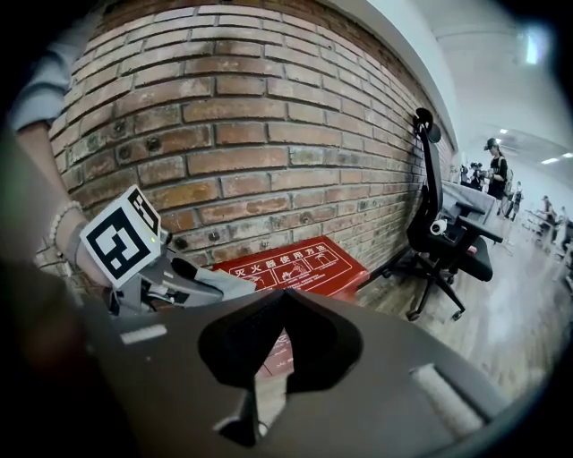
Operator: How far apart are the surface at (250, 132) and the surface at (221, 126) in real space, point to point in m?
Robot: Around 0.066 m.
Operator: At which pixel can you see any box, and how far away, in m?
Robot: (295, 264), 0.336 m
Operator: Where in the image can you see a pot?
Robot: Not visible.
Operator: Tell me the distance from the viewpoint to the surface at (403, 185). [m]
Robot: Around 0.648 m.
